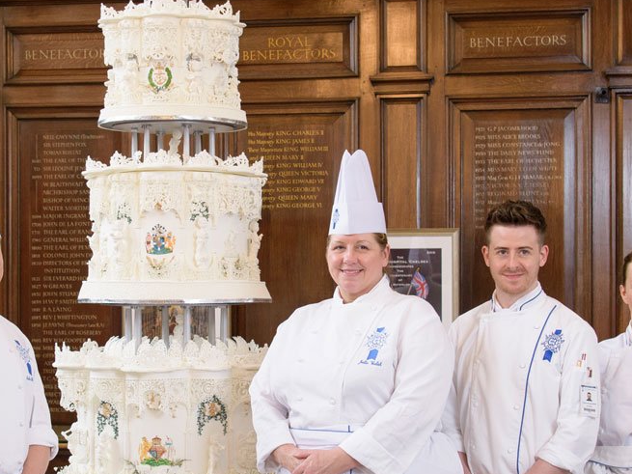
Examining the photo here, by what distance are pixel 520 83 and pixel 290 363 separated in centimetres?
358

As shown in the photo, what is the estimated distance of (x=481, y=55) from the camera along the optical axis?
739 cm

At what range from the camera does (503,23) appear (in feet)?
24.2

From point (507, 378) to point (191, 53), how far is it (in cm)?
169

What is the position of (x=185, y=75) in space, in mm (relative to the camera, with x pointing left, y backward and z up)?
(484, -4918, 597)

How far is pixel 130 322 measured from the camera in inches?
196

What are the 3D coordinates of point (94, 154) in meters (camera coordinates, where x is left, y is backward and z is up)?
(1.27, -7.55, 0.47)

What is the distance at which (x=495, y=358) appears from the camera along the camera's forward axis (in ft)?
14.1

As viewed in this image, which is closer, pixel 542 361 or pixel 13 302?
pixel 542 361

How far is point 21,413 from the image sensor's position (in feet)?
13.0

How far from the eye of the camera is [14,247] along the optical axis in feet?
24.6

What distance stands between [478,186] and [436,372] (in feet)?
11.3

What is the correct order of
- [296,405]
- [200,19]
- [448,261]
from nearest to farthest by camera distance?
[296,405] < [200,19] < [448,261]

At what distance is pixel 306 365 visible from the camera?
13.6 ft

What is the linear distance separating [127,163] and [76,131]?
9.16 ft

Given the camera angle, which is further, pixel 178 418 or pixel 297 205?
pixel 297 205

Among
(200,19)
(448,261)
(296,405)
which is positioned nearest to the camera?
(296,405)

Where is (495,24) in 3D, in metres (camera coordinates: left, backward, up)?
(-0.98, -7.39, 1.17)

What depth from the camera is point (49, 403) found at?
25.5ft

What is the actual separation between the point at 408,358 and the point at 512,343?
0.41 metres

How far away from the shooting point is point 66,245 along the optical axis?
756 cm

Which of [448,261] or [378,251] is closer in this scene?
[378,251]

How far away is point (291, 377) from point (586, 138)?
11.8ft
